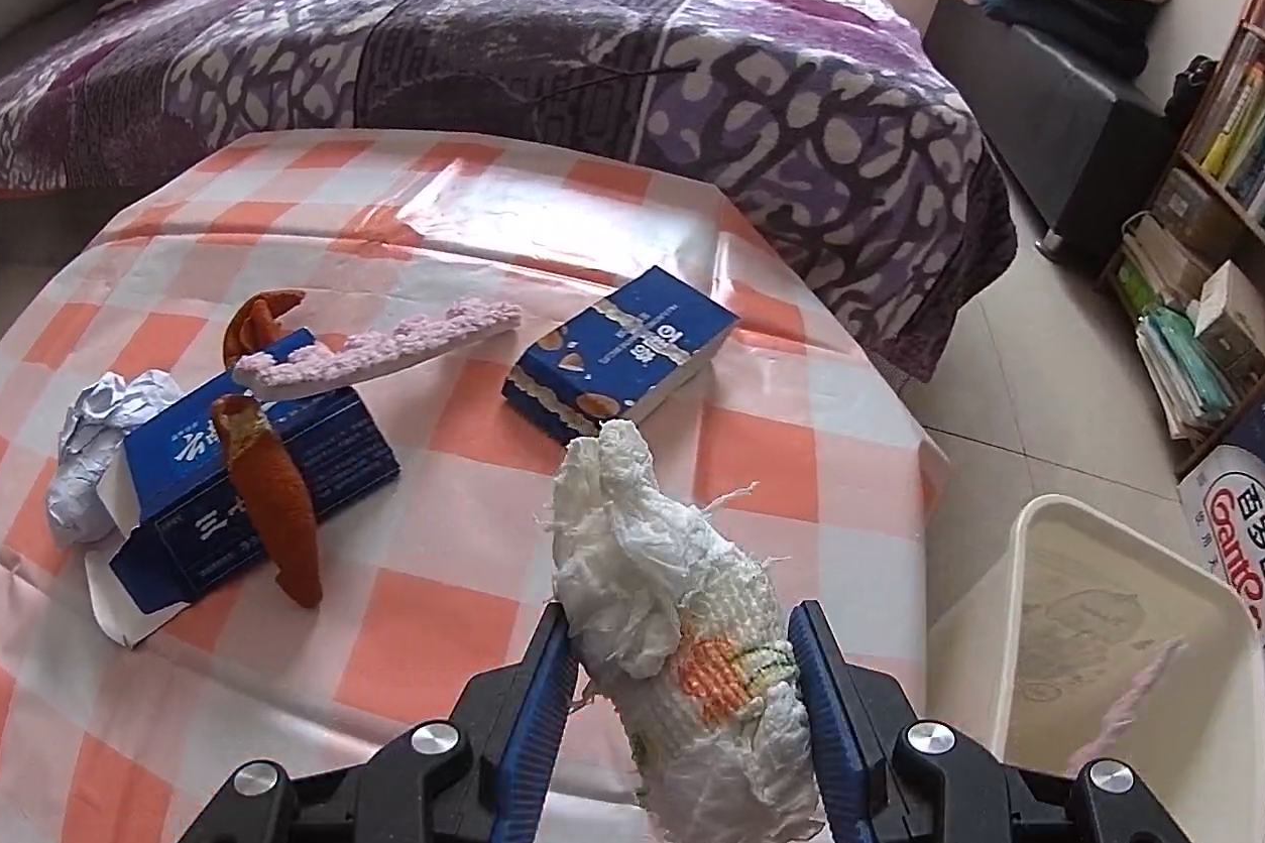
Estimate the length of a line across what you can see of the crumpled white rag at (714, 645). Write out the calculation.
True size: about 3.6 cm
Endpoints: (588, 674), (786, 630)
Apparent size = sqrt((786 - 588)^2 + (674 - 630)^2) = 203 px
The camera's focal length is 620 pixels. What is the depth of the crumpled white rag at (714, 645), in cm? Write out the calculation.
Distance = focal length * true size / apparent size = 620 * 3.6 / 203 = 11.0 cm
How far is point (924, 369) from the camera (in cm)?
52.2
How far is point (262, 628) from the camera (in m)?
0.187
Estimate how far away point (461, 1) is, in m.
0.414
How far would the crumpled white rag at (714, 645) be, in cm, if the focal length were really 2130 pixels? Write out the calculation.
Distance = focal length * true size / apparent size = 2130 * 3.6 / 203 = 37.8 cm
